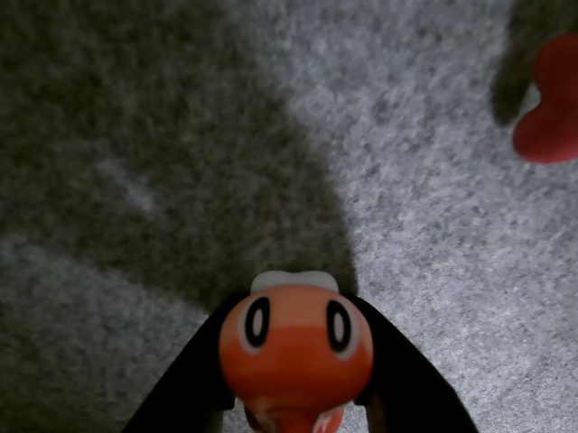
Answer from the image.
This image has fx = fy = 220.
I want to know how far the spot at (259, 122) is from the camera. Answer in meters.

Roughly 0.076 meters

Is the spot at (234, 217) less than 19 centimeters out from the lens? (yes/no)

Yes

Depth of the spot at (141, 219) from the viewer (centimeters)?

Roughly 8.6 centimeters

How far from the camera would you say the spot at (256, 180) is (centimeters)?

Roughly 8.4 centimeters

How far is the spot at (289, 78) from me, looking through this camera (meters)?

Roughly 0.072 meters

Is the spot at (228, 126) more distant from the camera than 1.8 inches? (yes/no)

Yes

